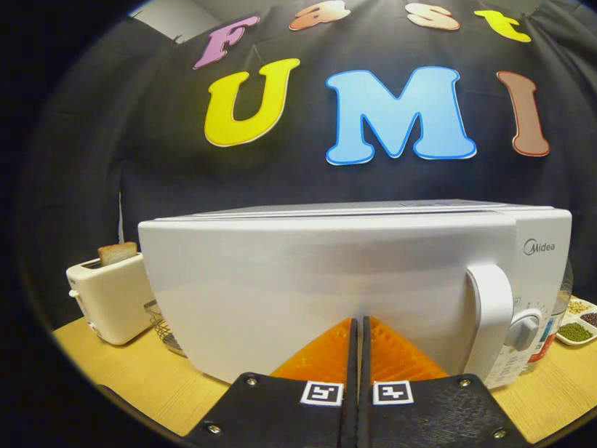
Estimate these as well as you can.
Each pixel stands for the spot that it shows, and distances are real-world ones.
Could you work out the distance between point (x=331, y=100) and point (x=206, y=93)? Answer: I'd say 17 in.
Estimate how far point (x=249, y=66) lies from point (x=300, y=175) in the physical scene. Answer: Roughly 19 in.
Is point (x=249, y=66) located more distant from the camera compared to point (x=481, y=193)? Answer yes or no. Answer: yes
is point (x=305, y=324) behind point (x=300, y=175) depth-wise
Answer yes or no. Answer: no
does the camera sit more than 10 in from point (x=244, y=264)
Answer yes or no. Answer: no
Ranking point (x=206, y=93) and point (x=331, y=100) by distance from the camera, which comes out farther? Answer: It's point (x=206, y=93).
Quick check: how far is point (x=244, y=264) from point (x=481, y=193)? Answer: It's about 20 in.
